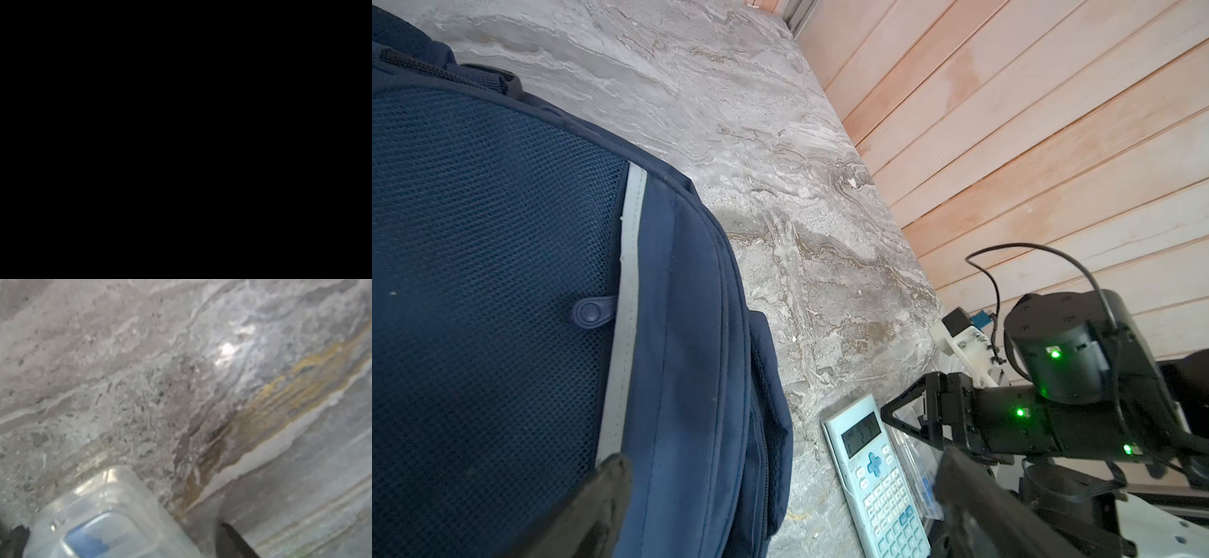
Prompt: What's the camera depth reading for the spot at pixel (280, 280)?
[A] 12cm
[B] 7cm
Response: [B]

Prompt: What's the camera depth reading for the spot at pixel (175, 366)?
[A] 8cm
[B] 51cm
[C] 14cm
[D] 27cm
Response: [A]

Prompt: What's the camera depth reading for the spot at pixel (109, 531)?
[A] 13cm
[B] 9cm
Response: [B]

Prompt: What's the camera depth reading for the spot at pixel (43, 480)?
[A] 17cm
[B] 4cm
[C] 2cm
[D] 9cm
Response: [D]

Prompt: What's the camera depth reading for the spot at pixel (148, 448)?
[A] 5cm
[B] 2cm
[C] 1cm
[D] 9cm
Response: [D]

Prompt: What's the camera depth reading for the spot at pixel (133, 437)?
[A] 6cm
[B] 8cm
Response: [B]

